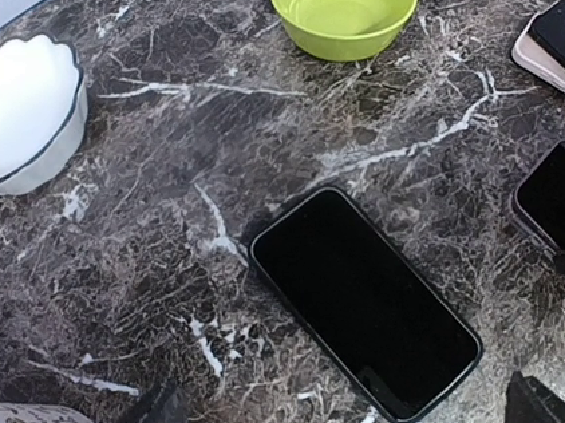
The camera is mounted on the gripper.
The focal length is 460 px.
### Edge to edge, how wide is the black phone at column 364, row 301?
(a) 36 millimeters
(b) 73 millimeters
(b) 73 millimeters

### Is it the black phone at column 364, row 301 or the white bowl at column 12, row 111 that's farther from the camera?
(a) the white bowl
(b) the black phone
(a) the white bowl

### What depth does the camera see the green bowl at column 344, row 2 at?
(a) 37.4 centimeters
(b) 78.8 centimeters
(a) 37.4 centimeters

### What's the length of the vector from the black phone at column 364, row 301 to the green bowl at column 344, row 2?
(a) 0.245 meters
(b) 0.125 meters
(a) 0.245 meters

